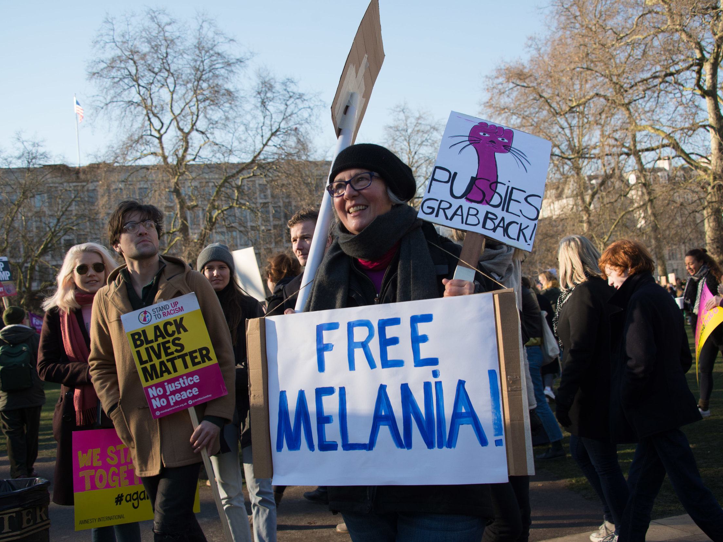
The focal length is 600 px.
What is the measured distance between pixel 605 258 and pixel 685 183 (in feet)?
53.7

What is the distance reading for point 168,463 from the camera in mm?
2747

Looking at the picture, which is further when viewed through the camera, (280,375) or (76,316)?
(76,316)

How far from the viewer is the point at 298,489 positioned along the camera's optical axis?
5580 mm

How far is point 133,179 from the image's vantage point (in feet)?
80.7

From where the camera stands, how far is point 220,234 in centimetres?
2762

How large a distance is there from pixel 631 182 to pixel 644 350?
18959mm

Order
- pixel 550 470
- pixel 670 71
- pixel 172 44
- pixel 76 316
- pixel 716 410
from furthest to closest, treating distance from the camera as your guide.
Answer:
pixel 172 44 > pixel 670 71 > pixel 716 410 > pixel 550 470 > pixel 76 316

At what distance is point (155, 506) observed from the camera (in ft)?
9.04

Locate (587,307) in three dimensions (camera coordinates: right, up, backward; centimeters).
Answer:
(138, -22, -364)

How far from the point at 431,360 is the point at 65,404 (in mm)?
2595

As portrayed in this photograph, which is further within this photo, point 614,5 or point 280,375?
point 614,5

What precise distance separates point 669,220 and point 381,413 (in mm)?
19427

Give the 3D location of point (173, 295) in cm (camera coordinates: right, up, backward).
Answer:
(-93, -12, -300)

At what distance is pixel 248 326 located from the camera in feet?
6.63

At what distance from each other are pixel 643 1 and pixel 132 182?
19.5m

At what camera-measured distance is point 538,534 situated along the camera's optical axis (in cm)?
394

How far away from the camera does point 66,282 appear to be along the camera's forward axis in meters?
3.66

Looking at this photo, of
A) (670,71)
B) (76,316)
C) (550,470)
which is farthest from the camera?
(670,71)

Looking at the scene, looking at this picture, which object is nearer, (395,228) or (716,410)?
(395,228)

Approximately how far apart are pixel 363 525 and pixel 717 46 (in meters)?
19.7

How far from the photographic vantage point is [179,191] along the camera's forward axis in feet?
82.8

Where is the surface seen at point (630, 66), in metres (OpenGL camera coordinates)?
(8.12, 6.17, -17.90)
